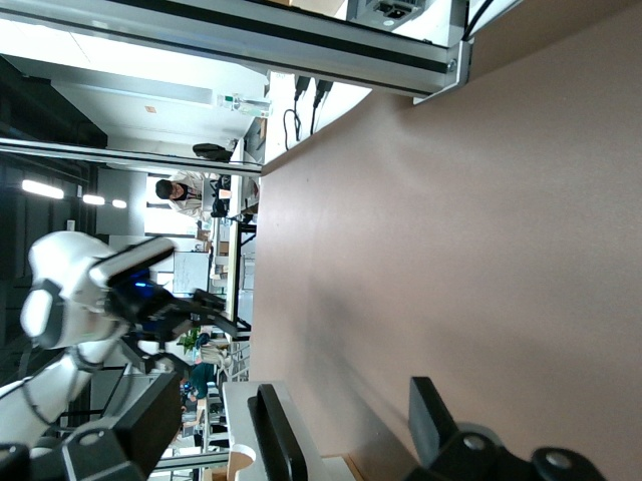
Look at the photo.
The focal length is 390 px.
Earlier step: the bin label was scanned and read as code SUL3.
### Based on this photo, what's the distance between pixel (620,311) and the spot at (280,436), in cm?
26.0 cm

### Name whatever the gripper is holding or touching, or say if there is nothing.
nothing visible

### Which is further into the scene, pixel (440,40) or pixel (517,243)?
pixel (440,40)

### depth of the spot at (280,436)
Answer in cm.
32.2 cm

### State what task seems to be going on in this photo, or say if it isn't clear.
No particular task is clear, as the photo mainly shows a bare brown surface with a robot arm at one side.

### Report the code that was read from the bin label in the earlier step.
The code read from the bin label was SUL3.

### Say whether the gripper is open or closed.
The gripper is open, with a wide gap between its black fingers at the edge of the photo.

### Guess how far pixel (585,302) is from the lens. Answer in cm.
23.7 cm

